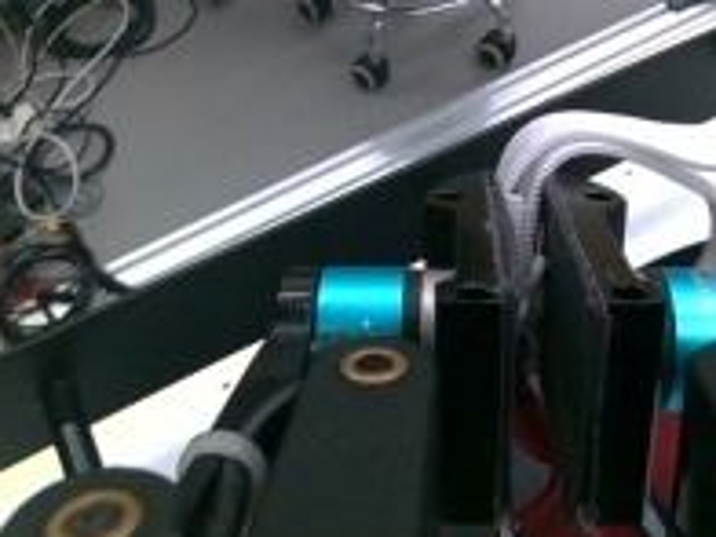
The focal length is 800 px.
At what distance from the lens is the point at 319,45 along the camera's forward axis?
4.654 feet

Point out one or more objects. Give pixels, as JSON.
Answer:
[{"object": "white strap", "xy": [655, 155]}]

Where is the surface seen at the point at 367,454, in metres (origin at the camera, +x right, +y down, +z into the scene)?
(0.001, 0.014, 0.061)

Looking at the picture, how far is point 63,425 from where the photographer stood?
120 mm

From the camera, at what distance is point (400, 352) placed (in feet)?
0.240

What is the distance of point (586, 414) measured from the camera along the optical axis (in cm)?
8.2

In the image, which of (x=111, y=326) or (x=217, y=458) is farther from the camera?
(x=111, y=326)

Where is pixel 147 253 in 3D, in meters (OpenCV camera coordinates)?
(-0.303, -0.024, 1.202)

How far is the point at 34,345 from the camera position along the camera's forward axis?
115mm

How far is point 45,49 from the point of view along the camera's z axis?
1.501m

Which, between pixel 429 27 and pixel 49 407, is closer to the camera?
pixel 49 407

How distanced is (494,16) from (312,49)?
1.102ft

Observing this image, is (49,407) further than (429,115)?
No

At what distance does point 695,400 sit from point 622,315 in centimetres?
1.2

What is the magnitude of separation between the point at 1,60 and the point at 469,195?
62.81 inches

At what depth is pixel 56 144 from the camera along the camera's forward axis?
1361mm

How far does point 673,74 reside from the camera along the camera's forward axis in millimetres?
135

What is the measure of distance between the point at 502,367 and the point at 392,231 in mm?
42
